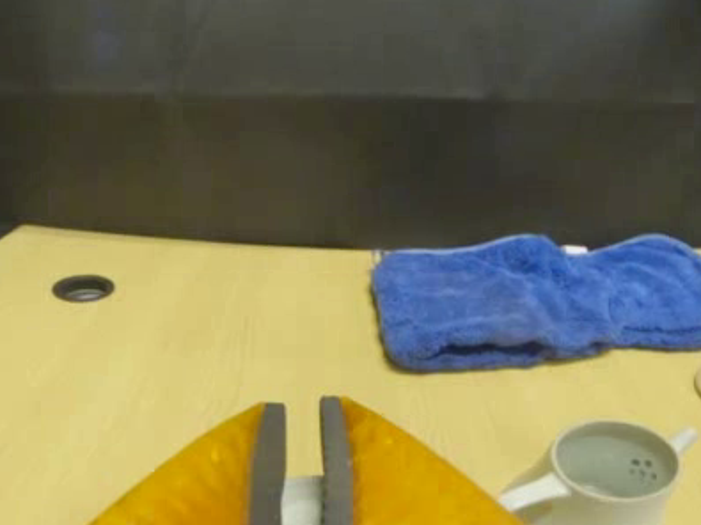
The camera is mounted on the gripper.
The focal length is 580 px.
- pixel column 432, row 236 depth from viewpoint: 65 cm
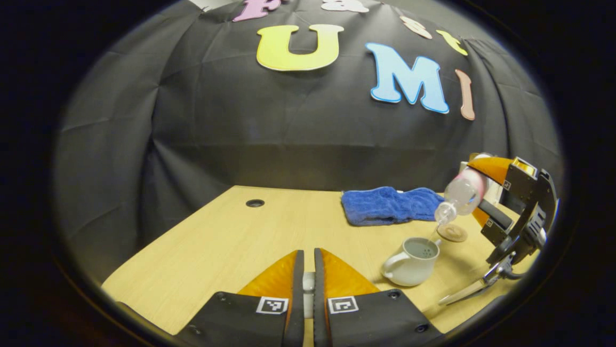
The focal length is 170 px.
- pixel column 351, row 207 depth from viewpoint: 46 cm
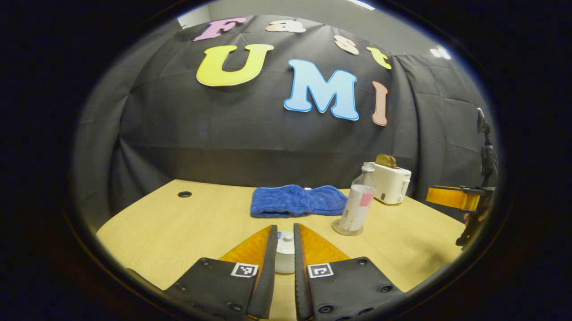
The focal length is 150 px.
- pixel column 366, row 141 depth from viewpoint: 68 cm
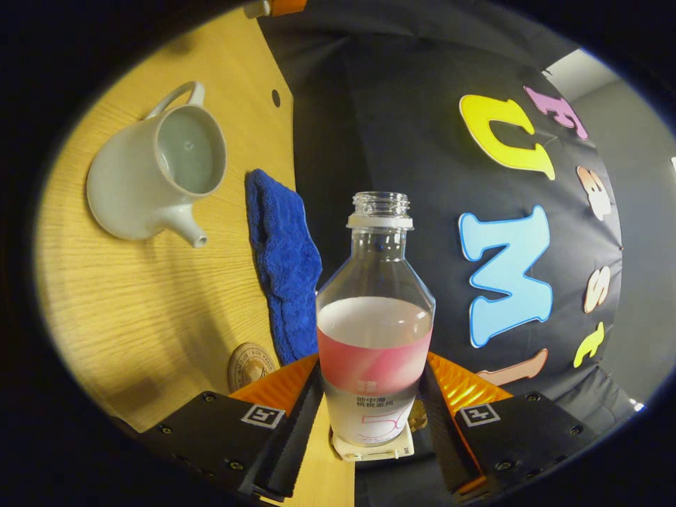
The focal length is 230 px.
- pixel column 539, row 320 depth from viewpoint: 42 cm
